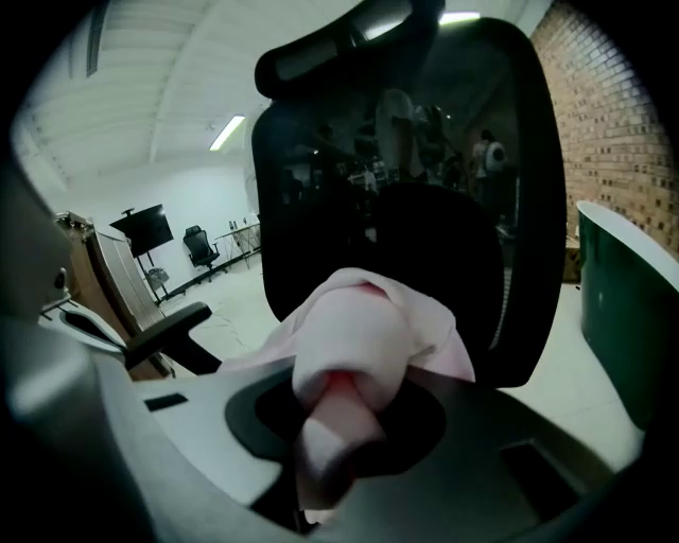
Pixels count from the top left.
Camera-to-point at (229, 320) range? about 4.4 ft
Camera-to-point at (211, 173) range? about 9.3 ft
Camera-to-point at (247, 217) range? about 11.2 ft
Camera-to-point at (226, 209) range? about 10.9 ft
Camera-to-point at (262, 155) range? about 0.9 ft
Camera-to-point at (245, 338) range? about 3.5 ft
